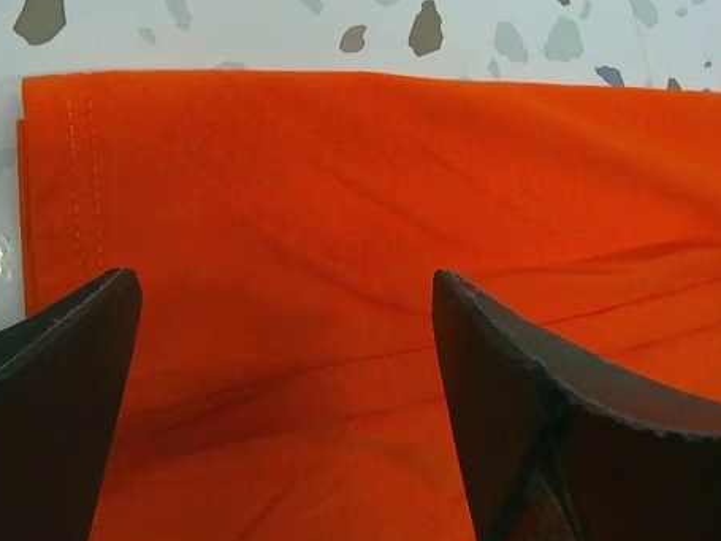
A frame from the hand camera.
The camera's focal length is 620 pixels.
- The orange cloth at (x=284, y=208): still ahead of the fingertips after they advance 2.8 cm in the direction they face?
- Yep.
